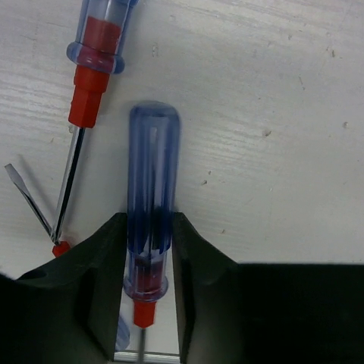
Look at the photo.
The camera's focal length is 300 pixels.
how far is the blue-and-red screwdriver at (154, 152) from pixel (52, 244) in real life
1) 24 cm
2) 11 cm
3) 7 cm
4) 16 cm
=> 3)
Need depth of the blue-and-red screwdriver at (154, 152) from the camera.
1) 9 cm
2) 12 cm
3) 6 cm
4) 4 cm
=> 2)
Who is nearer to the camera, pixel (193, 82) or pixel (52, 244)?
1) pixel (193, 82)
2) pixel (52, 244)
=> 1)
camera to pixel (61, 13) longer than camera to pixel (189, 336)?
1) Yes
2) No
=> 1)
distance from camera to pixel (344, 126)?
1) 14 cm
2) 5 cm
3) 8 cm
4) 23 cm
=> 1)
How far does the camera sit from pixel (83, 191)?
1) 14 cm
2) 20 cm
3) 30 cm
=> 1)
what is distance of pixel (122, 176) to the camera
1) 21 cm
2) 52 cm
3) 14 cm
4) 33 cm
=> 3)
Judging from the image, how far is pixel (122, 176) from pixel (61, 13)?
1) 7 cm
2) 12 cm
=> 1)
